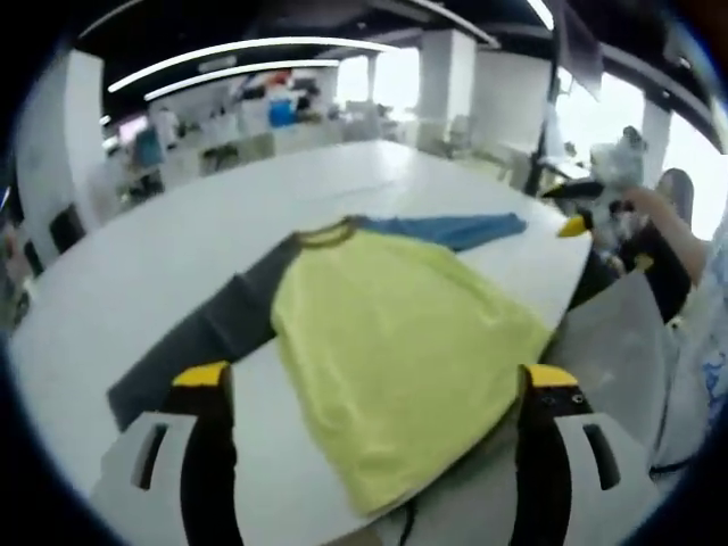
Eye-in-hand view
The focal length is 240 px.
Of the surface at (414, 255) and the surface at (415, 131), the more remote from the camera is the surface at (415, 131).
Of the surface at (510, 284) and the surface at (373, 174), the more remote from the camera is the surface at (373, 174).
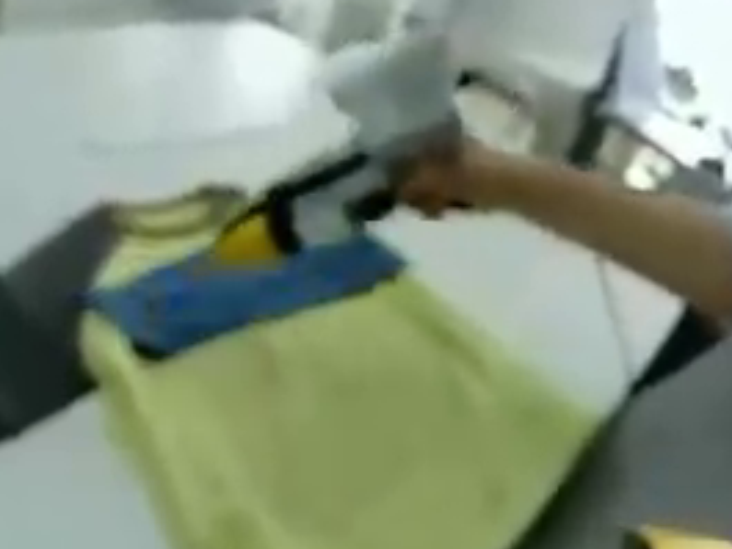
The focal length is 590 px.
Of the surface at (504, 75) and the surface at (191, 343), the more remote from the camera is the surface at (504, 75).
Of the surface at (1, 131) and the surface at (343, 412), the more remote from the camera is the surface at (1, 131).
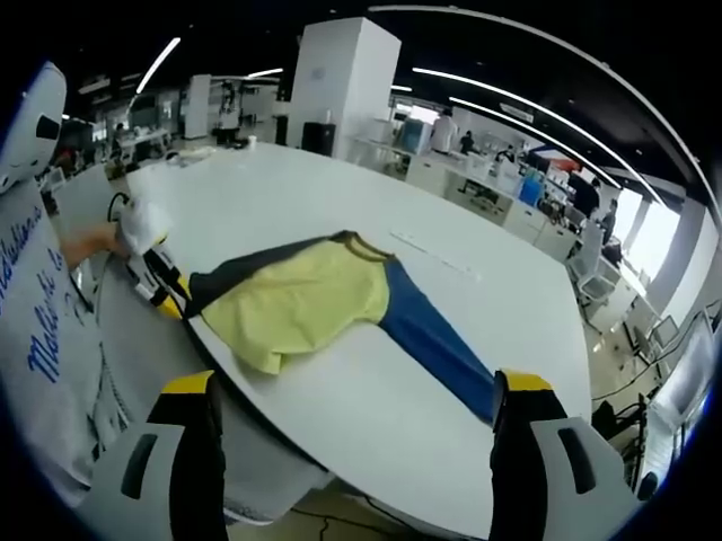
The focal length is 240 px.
Of the surface at (260, 373) and the blue sleeve located at (434, 344), the more remote from the camera is the blue sleeve located at (434, 344).
Of the surface at (386, 377) and the garment located at (305, 298), the more remote from the camera is the garment located at (305, 298).
